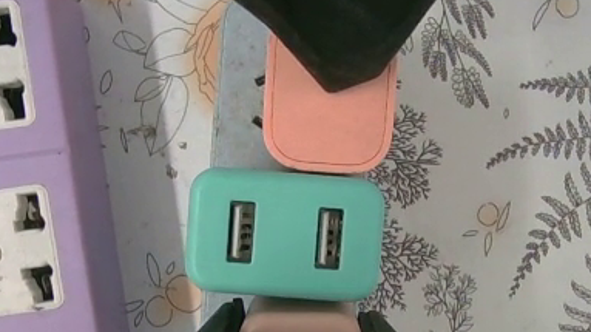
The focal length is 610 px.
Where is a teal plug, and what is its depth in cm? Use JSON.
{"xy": [270, 233], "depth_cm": 12.4}
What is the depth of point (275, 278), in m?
0.124
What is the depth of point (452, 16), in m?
0.197
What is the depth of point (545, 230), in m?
0.201
